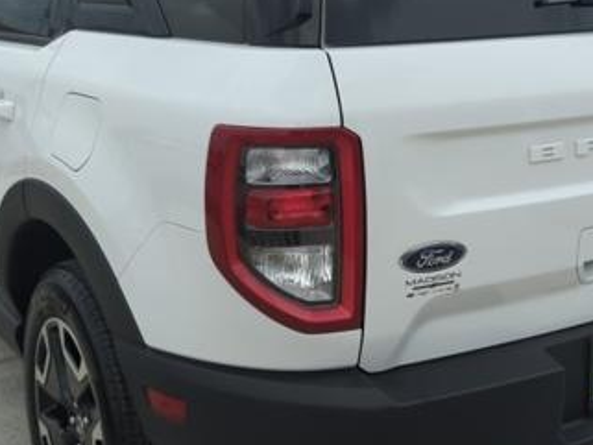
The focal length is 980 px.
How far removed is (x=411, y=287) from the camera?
1930 millimetres

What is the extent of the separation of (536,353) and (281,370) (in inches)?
22.1

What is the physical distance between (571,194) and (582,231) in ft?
0.31

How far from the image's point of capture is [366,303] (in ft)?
6.24

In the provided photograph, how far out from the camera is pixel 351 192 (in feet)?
6.01

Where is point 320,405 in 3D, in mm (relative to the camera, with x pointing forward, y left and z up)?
(1897, -47, -349)

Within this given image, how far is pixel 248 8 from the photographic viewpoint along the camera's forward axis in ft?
6.30

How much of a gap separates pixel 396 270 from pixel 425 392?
254mm

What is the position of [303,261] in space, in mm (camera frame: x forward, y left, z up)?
(1881, -15, -74)

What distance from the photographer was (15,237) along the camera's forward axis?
280 cm

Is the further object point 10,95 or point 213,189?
point 10,95

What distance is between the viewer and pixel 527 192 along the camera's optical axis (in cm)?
202

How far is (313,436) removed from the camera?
1912 mm

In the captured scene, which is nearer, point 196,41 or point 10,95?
point 196,41

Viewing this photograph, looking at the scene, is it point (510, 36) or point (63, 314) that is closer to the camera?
point (510, 36)

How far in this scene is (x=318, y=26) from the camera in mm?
1858

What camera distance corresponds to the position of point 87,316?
7.63 feet

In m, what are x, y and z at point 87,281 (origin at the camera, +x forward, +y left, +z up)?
(2.36, 0.49, -0.14)

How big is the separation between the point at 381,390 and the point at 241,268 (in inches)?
14.4

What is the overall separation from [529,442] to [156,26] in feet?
3.98

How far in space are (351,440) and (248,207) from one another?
0.49 meters
